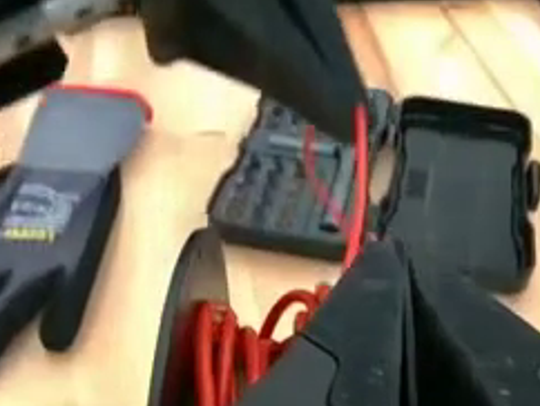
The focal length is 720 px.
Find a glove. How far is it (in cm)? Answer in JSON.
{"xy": [27, 217], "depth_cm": 40.2}
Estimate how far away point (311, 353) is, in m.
0.071
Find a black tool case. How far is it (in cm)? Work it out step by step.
Pixel: (463, 195)
Edges: (393, 183), (534, 206)
Apparent span = √((534 − 393)² + (206 − 183)²) = 143 px
Physical span ≈ 8.8 cm
Depth = focal length × physical span ÷ apparent span = 720 × 8.8 ÷ 143 = 44.3 cm
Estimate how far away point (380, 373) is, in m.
0.068
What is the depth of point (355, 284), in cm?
9.0
